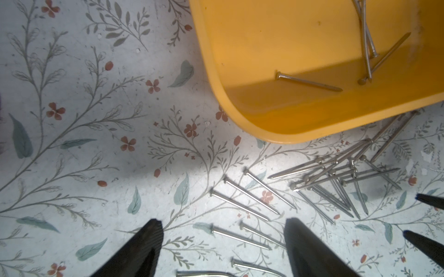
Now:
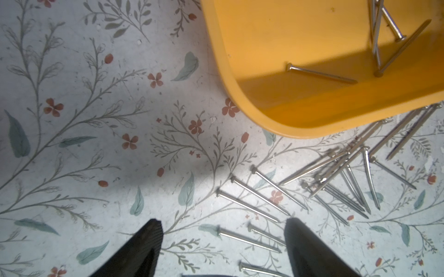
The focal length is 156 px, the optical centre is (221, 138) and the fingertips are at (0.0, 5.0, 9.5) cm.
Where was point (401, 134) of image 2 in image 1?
[384, 138]
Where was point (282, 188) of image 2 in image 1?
[272, 188]
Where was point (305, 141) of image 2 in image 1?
[293, 145]
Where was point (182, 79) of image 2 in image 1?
[178, 85]
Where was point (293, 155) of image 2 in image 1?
[283, 157]
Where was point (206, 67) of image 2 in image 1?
[201, 75]
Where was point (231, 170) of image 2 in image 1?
[224, 171]
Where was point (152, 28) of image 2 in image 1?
[151, 38]
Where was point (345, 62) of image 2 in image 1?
[331, 71]
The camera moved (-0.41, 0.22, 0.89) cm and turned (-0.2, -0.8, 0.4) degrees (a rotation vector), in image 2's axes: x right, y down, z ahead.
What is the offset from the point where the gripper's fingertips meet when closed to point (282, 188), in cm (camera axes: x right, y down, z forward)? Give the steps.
Same point in image 1: (272, 188)
Lens distortion: small
With the camera's turn undone = (272, 188) rotated by (0.2, 0.8, -0.4) degrees = (275, 187)
Disparity in x = 275 - 282 = -7 px, too small to triangulate
Depth by eye ~ 15.6 cm
Right of the camera ~ 6.1 cm
Down from the camera ~ 4.7 cm
Offset = (right, down, depth) - fingertips = (6.1, 4.7, 15.6) - (0.0, 5.0, 9.5) = (6.1, -0.3, 6.1) cm
Would the fingertips close on that exact spot? no
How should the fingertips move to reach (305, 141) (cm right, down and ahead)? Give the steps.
Same point in image 1: (293, 145)
Lens distortion: small
With the camera's turn undone = (293, 145) rotated by (0.2, 0.8, -0.4) degrees = (296, 144)
Disparity in x = 296 - 305 = -9 px, too small to triangulate
Depth by eye ~ 15.3 cm
Right of the camera = (x - centre x) * depth / focal length = (305 - 221) * 15.3 / 156 = 8.2 cm
Down from the camera = (y - centre y) * depth / focal length = (141 - 138) * 15.3 / 156 = 0.3 cm
Offset = (right, down, depth) - fingertips = (8.2, 0.3, 15.3) - (0.0, 5.0, 9.5) = (8.2, -4.7, 5.8) cm
Would the fingertips close on that exact spot? no
